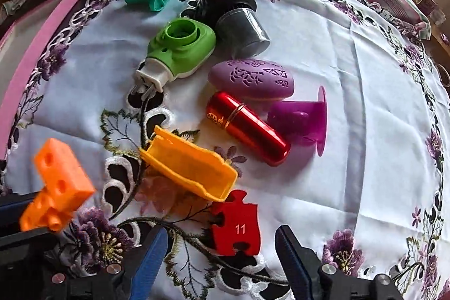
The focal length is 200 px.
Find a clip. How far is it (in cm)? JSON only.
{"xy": [191, 169], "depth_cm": 14.2}
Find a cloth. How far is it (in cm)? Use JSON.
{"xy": [358, 157], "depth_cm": 16.9}
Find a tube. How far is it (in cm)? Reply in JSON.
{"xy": [246, 126], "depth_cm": 14.3}
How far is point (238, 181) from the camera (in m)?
0.154
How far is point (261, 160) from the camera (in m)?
0.160
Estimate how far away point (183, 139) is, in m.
0.142
